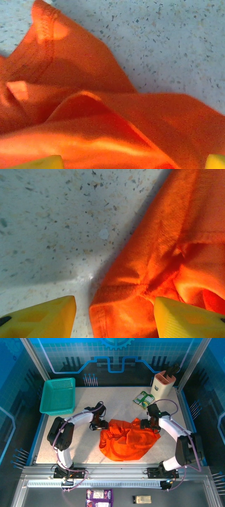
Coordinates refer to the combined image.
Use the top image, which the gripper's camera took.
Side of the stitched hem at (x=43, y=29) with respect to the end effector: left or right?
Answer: left
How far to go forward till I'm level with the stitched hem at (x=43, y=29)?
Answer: 8 centimeters
